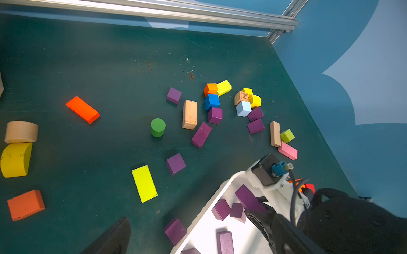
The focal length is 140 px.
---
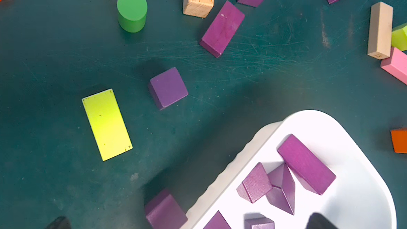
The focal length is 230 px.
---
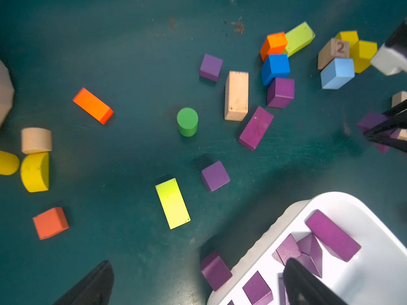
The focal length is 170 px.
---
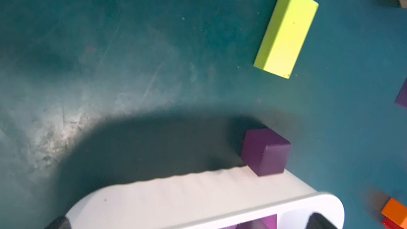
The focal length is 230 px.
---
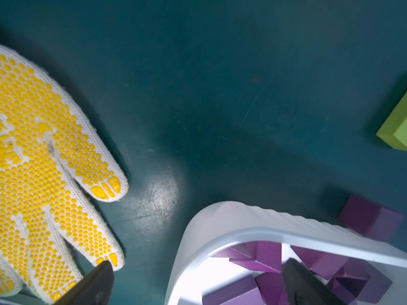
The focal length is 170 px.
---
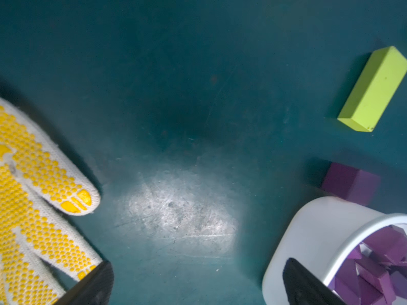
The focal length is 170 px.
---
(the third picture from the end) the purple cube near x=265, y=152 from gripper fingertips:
12 cm
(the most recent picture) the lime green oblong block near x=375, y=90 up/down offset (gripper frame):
8 cm up
